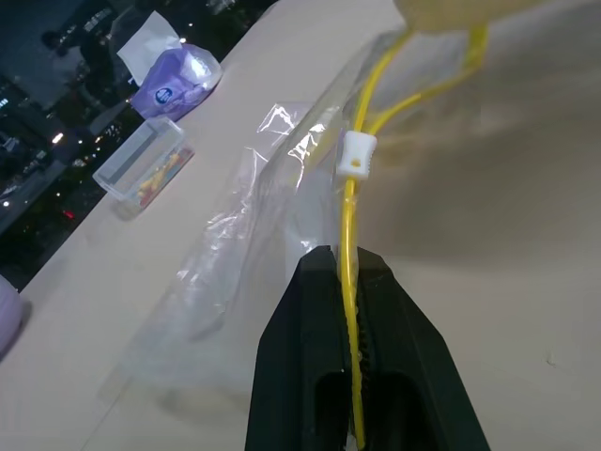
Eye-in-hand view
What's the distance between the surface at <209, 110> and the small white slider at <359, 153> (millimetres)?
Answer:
481
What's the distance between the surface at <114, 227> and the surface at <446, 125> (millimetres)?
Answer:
406
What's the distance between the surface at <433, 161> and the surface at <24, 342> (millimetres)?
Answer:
426
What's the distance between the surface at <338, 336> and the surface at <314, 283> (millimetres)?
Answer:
13
